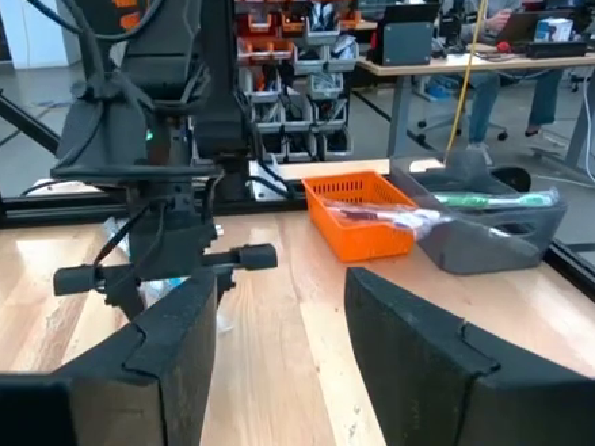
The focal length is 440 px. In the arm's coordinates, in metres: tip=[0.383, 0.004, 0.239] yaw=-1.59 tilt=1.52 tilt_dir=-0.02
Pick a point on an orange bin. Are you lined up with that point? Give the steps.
Orange bin: pixel (362, 241)
Where the gripper would land if lowered straight down: below the image
Offset right in the image ≈ 0.125 m
Offset up in the image ≈ 0.362 m
Image right, in the arm's axes = (cos(yaw), sin(yaw)) = (cos(-1.59), sin(-1.59)) = (-0.019, -1.000)
Image up, in the arm's axes = (-sin(yaw), cos(yaw)) = (1.000, -0.019)
Move = offset right × image right + offset up × image up = 0.125 × (-0.019, -1.000) + 0.362 × (1.000, -0.019) = (0.360, -0.132) m
Target = tip + move = (0.383, 0.004) + (0.360, -0.132) = (0.743, -0.128) m
Distance to move = √(0.360² + (-0.132)²) = 0.383 m
Lined up (within 0.02 m)? 0.383 ≥ 0.02, so no
